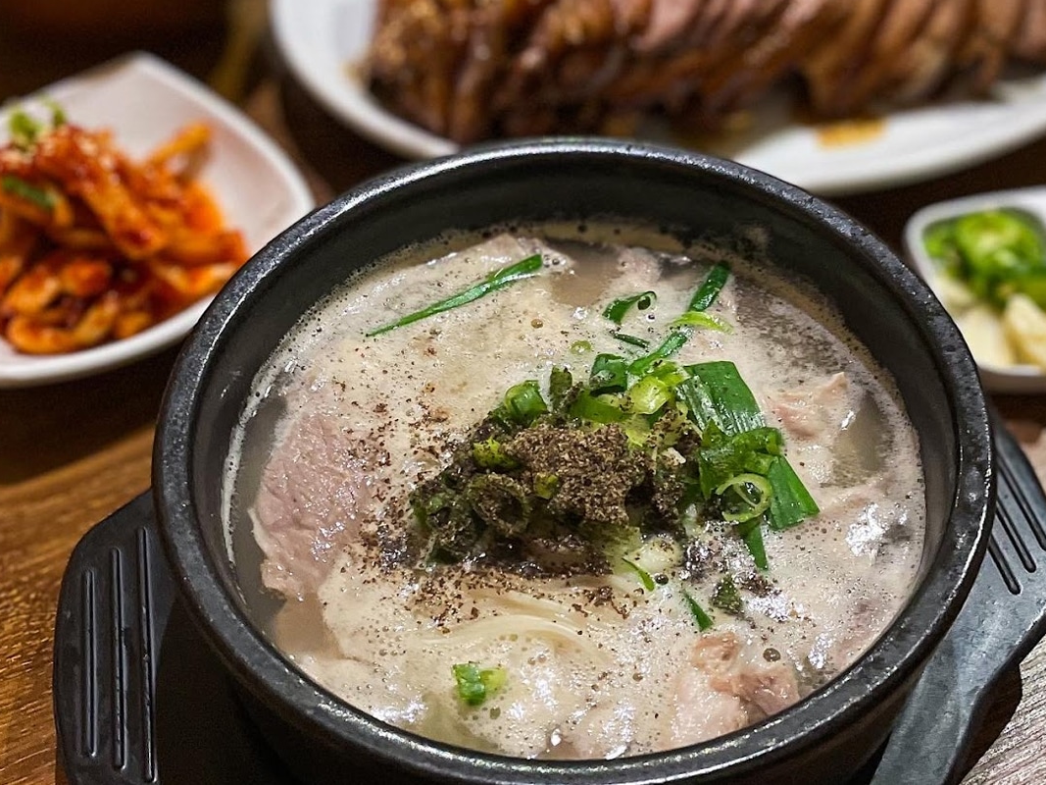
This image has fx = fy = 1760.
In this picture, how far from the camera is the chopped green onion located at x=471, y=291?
0.369 metres
